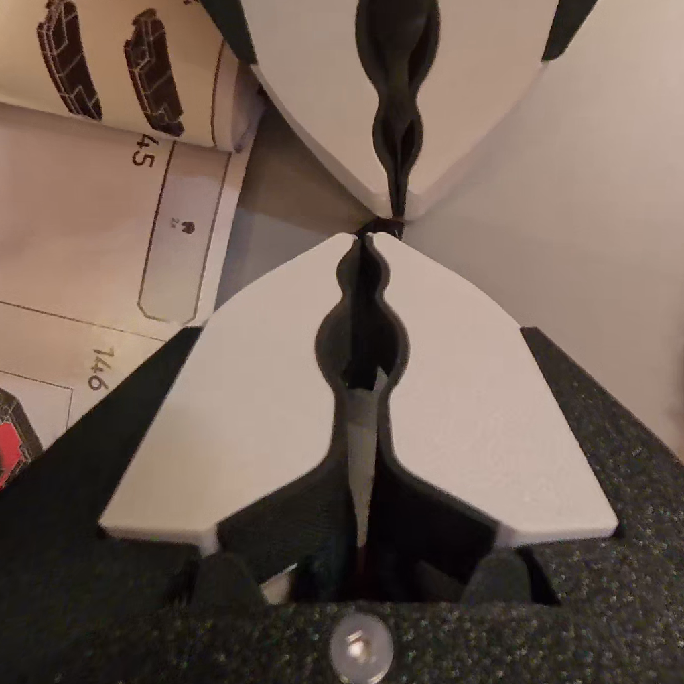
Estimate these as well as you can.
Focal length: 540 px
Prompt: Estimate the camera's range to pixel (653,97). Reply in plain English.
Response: Pixel (653,97) is at a depth of 13.4 cm.

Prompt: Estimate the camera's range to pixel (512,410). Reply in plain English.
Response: Pixel (512,410) is at a depth of 8.0 cm.

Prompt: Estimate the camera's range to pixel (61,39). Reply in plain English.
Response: Pixel (61,39) is at a depth of 12.9 cm.

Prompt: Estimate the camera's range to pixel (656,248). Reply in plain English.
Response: Pixel (656,248) is at a depth of 14.0 cm.

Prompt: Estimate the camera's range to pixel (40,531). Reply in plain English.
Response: Pixel (40,531) is at a depth of 6.9 cm.

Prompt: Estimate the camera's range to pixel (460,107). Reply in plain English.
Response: Pixel (460,107) is at a depth of 10.6 cm.

